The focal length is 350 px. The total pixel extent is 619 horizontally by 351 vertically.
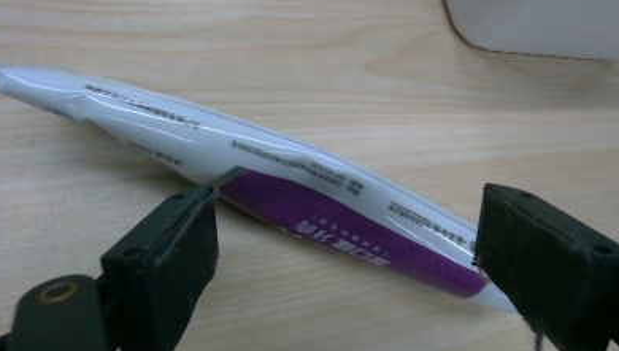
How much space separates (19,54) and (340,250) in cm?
14.1

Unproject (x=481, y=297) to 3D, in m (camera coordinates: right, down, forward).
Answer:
(0.067, 0.048, 0.131)

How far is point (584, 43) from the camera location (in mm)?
201

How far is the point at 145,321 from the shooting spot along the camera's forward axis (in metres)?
0.06

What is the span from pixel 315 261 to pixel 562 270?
89 mm

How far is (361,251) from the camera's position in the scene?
5.08 inches

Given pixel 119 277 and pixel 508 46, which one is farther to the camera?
pixel 508 46

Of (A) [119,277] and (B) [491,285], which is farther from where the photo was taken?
(B) [491,285]

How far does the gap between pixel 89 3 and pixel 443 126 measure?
169mm

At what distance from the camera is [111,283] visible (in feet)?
0.21

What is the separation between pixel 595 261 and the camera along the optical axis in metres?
0.06

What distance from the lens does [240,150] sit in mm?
113

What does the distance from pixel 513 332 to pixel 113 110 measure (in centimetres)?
18.2

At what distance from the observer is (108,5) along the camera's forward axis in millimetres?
147

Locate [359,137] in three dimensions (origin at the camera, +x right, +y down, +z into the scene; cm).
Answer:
(2.3, -1.8, 16.1)

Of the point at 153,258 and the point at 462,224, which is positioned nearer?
the point at 153,258

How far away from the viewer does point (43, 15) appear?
138 mm

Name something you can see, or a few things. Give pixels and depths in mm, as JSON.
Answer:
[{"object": "toothpaste tube", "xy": [302, 202], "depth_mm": 124}]
